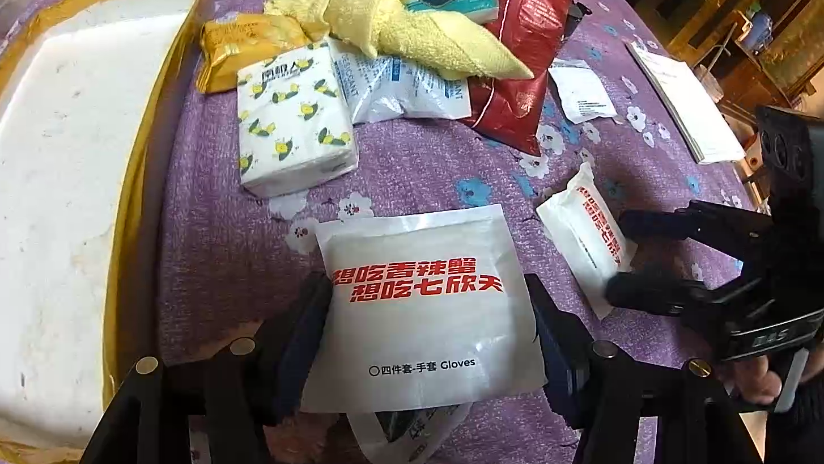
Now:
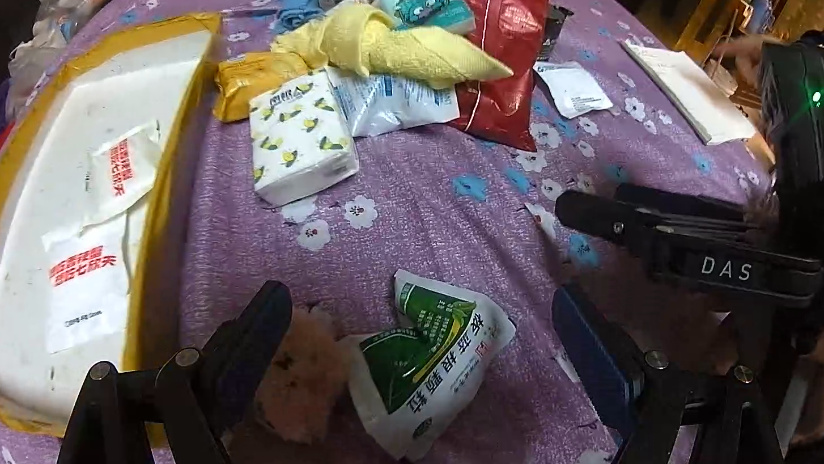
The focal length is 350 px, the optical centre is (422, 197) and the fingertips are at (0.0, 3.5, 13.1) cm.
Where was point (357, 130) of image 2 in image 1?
[357, 116]
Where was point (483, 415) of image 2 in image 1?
[472, 435]
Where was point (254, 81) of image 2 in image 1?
[244, 49]
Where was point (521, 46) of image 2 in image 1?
[539, 43]
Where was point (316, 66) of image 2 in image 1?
[316, 37]
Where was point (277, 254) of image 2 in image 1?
[263, 256]
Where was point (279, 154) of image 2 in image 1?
[270, 143]
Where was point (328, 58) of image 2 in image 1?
[330, 29]
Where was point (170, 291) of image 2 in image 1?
[146, 297]
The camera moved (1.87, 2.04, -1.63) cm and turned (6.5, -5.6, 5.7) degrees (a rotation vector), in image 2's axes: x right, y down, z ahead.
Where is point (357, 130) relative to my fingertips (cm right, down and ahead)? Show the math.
Match in image 1: (357, 116)
Lens distortion: small
Without the rotation = (357, 116) rotated by (-6.5, 5.6, -5.7) degrees = (387, 163)
Disparity in y = 163 - 130 = 33 px
Pixels from centre = 163 - 197 = -34 px
Depth = (focal length * move down - pixels from centre * move ahead) / disparity = (350 * 2.04 - (-34) * (-1.63)) / 33 = (714 - 55.42) / 33 = 658.58 / 33 = 20.0 cm
Right of the camera = (x - centre x) * depth / focal length = (357 - 422) * 20.0 / 350 = -3.7 cm
Down from the camera = (y - centre y) * depth / focal length = (130 - 197) * 20.0 / 350 = -3.8 cm
From the fingertips = (right, down, depth) - fingertips = (-3.7, -3.8, 20.0) - (0.0, 3.5, 13.1) = (-3.7, -7.3, 6.9) cm
Would the fingertips close on that exact spot? no
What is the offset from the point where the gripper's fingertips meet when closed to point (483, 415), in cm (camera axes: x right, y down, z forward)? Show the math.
Match in image 1: (472, 435)
Lens distortion: too large to triangulate
Estimated depth: about 12.8 cm
Right of the camera: about 2.6 cm
Down from the camera: about 9.4 cm
From the fingertips = (right, down, depth) - fingertips = (2.6, 9.4, 12.8) - (0.0, 3.5, 13.1) = (2.6, 5.9, -0.3) cm
Would the fingertips close on that exact spot? no
